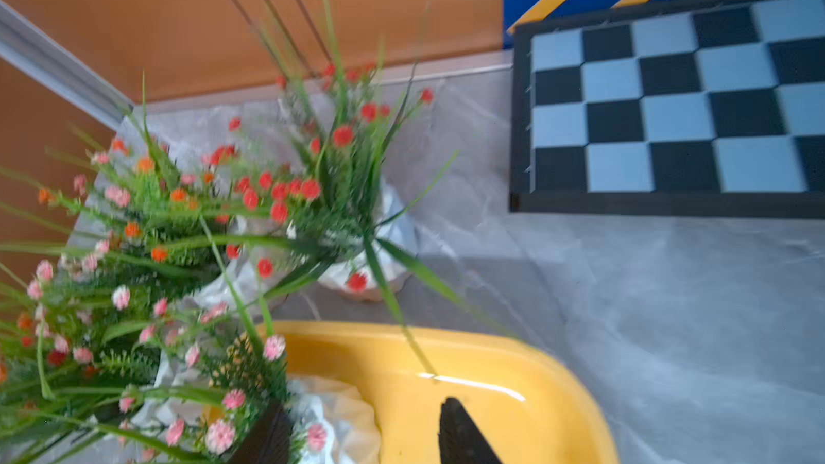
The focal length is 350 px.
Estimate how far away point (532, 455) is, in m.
0.22
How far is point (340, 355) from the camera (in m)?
0.27
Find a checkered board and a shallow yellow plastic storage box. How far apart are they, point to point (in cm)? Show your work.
Checkered board: at (701, 112), depth ≈ 23.5 cm
Shallow yellow plastic storage box: at (533, 410), depth ≈ 22.9 cm
Gap across the image ≈ 22.0 cm
Depth gap = 23.5 - 22.9 = 0.6 cm
Total distance = √(gap across the image² + depth gap²) = √(22.0² + 0.6²) = 22.0 cm
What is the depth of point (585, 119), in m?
0.26
